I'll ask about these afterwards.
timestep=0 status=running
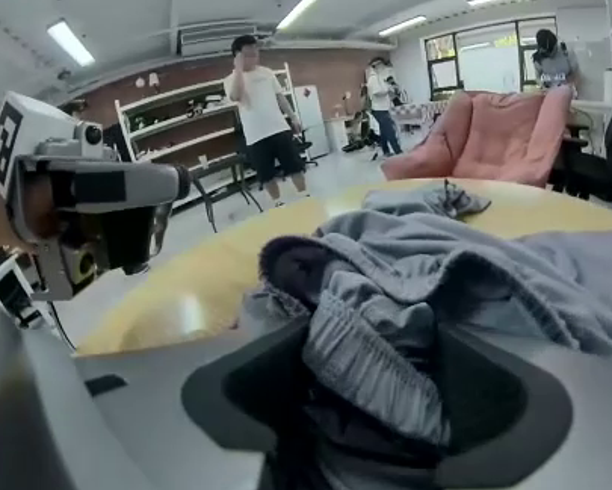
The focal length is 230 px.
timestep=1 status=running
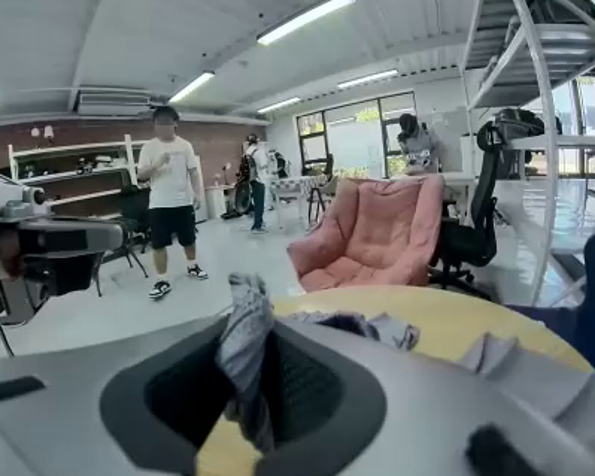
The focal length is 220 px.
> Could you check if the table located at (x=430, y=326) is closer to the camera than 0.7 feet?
Nope
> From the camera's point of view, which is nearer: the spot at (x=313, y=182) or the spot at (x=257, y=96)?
spot at (x=313, y=182)
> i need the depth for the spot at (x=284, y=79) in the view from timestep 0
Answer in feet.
13.0
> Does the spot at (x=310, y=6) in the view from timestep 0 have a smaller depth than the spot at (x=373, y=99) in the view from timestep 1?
Yep
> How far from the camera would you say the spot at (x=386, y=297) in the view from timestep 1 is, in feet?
1.5
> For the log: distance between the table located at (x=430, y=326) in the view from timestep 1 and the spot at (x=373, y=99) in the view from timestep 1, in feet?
19.0
